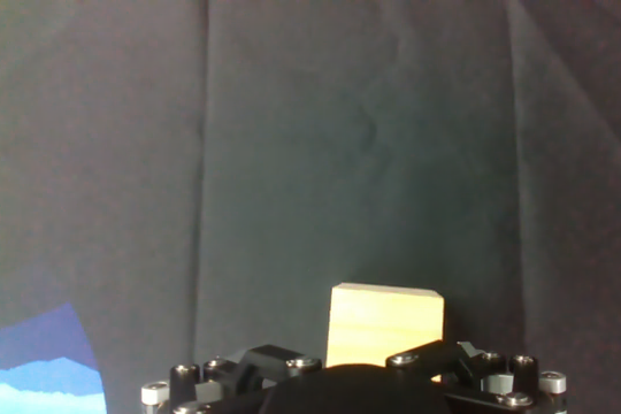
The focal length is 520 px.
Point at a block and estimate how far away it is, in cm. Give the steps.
Pixel: (386, 320)
Opposite edges: (329, 323), (442, 333)
Size in the image = √((442 - 329)² + (333 - 323)²) = 113 px
Real size ≈ 6.2 cm
Depth = focal length · real size / size in the image = 520 · 6.2 / 113 = 28.5 cm
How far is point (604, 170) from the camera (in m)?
0.345
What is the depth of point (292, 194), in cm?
35.3
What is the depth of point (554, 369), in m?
0.333
